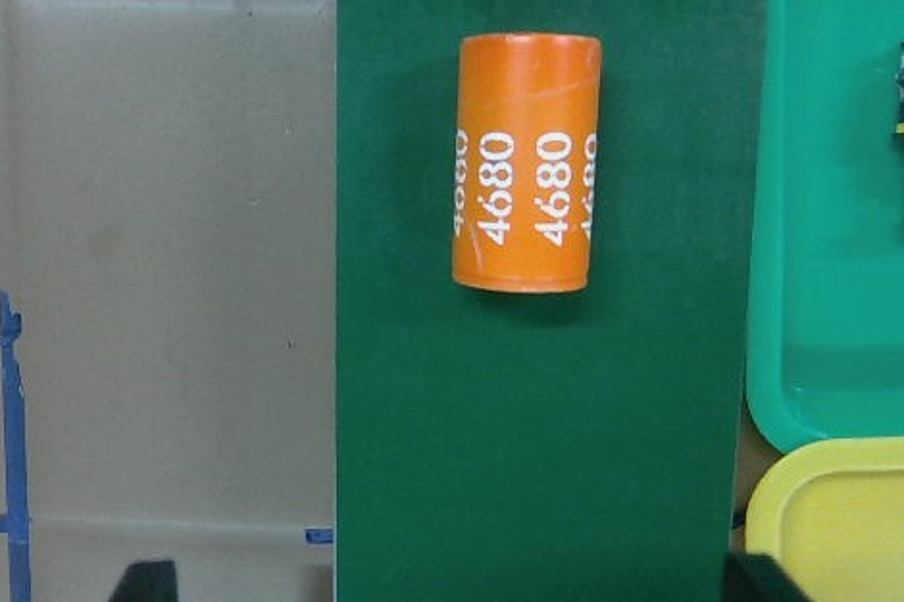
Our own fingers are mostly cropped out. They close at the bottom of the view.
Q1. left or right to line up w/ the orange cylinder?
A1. right

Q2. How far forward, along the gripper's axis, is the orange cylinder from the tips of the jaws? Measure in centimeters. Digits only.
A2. 13.4

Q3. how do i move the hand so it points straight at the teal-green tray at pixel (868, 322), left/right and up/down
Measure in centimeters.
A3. 19.9 right; 0.9 up

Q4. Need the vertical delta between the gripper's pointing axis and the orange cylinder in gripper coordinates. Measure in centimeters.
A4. 9.5 up

